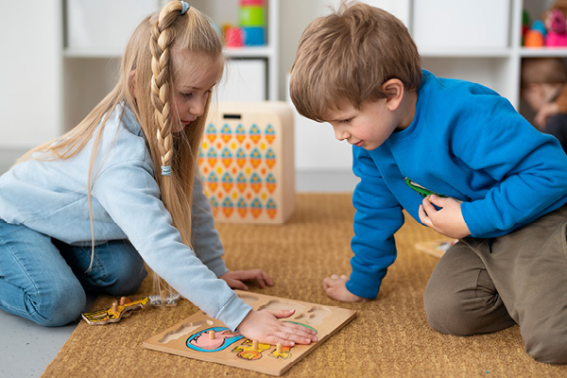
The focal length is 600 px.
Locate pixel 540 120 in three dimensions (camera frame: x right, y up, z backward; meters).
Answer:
(0.92, 0.25, -2.17)

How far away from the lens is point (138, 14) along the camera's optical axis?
218 centimetres

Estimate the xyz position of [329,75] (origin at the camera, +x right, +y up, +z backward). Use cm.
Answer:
(6, 15, -79)

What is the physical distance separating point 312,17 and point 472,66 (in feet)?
2.19

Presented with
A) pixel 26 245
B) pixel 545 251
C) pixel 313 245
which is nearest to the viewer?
pixel 545 251

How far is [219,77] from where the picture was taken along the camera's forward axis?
3.18 feet

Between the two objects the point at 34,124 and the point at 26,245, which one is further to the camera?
the point at 34,124

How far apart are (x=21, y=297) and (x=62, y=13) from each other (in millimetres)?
1523

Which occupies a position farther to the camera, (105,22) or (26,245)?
(105,22)

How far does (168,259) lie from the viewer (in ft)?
2.77

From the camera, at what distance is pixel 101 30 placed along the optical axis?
7.17 ft

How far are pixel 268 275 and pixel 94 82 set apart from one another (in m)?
1.59

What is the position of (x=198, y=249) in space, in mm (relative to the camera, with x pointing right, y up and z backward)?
(-156, -111, -1115)

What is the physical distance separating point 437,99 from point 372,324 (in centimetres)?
36

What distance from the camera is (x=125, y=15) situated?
7.13 feet

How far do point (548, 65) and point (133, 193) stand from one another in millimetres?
1798

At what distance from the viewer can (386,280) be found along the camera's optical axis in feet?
3.82

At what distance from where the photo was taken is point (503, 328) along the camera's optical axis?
3.05ft

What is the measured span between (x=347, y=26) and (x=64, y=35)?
1.71 m

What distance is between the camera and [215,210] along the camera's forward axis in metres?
1.64

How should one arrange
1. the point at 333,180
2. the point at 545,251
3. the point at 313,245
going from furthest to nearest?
the point at 333,180 → the point at 313,245 → the point at 545,251

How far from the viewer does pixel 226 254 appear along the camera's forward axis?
133 cm

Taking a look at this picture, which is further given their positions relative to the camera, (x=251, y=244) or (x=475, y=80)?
(x=475, y=80)
